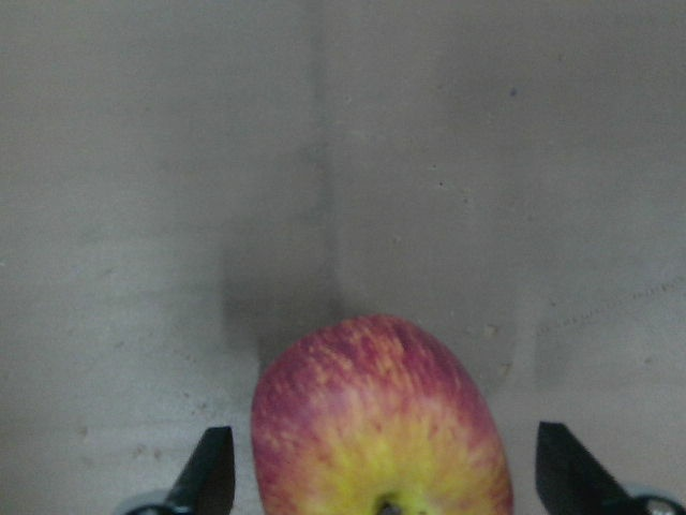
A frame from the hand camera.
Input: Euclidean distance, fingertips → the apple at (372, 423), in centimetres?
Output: About 6.1 cm.
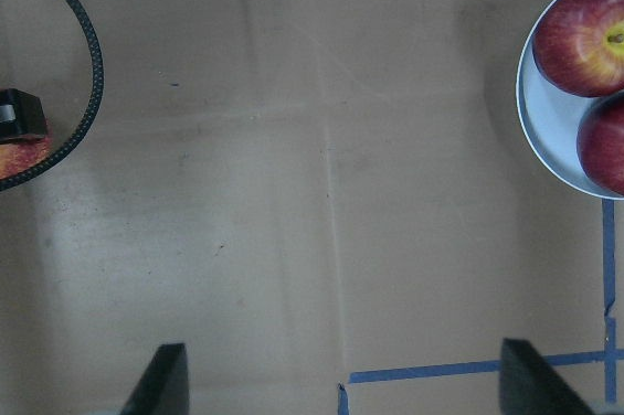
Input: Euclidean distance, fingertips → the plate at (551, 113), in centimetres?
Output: About 33.1 cm.
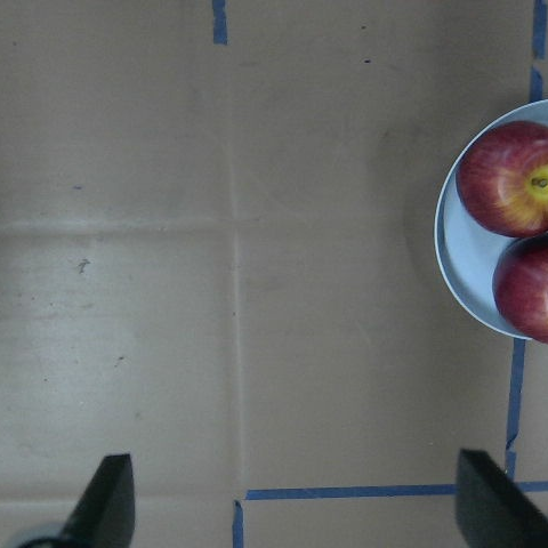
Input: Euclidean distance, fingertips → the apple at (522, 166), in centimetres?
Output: About 27.0 cm.
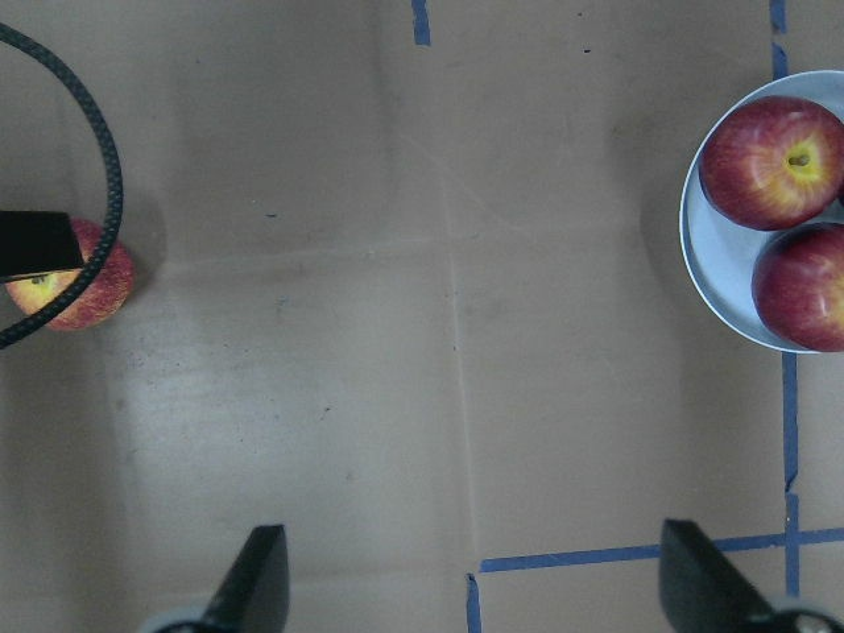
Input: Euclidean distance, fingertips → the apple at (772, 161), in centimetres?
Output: About 29.7 cm.
